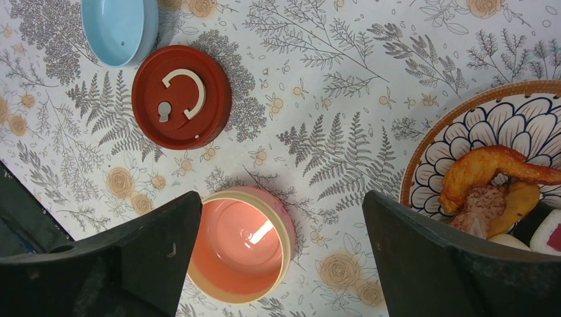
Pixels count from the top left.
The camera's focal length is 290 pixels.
Q1. In a selfie-style mirrored version of this photo, is the red-brown lid on the left side?
A1. no

Q2. If something struck the red-brown lid on its left as seen in the photo, would the red-brown lid move toward the edge or the middle of the frame?
A2. the middle

Q3. Does the patterned dish at <509, 117> come after or before the image centre in a left-to-right scan?
A3. after

Q4. To put the patterned dish at <509, 117> dead centre, is aiming the camera a bit more to the right the correct fix?
A4. yes

